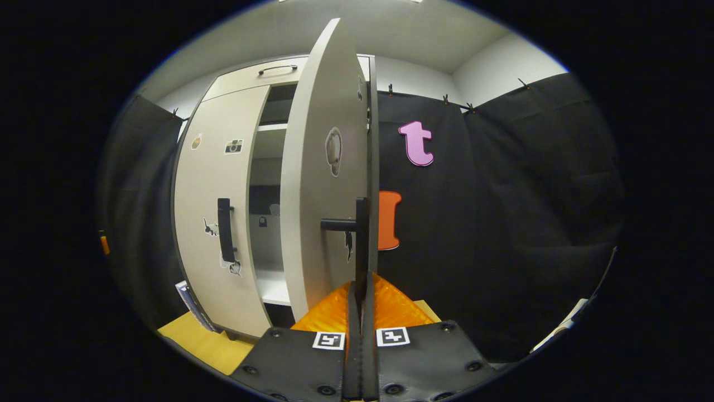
### Please determine whether the surface at column 242, row 277 is closer to the camera than the surface at column 501, row 242. Write 1 for yes and 0 for no.
1

### What depth would a depth sensor at the camera report for the surface at column 305, row 138? Use cm.
10.0 cm

### What depth does the camera see the surface at column 450, row 167 at? Use cm.
75.8 cm

### How far does the surface at column 474, row 231 lie from the point of view of this shot? Use cm.
75.3 cm

### how far away is the surface at column 501, row 242 from the surface at column 428, row 264
Use cm.
45.3 cm

### i need the depth for the surface at column 383, row 206
Use cm.
74.4 cm

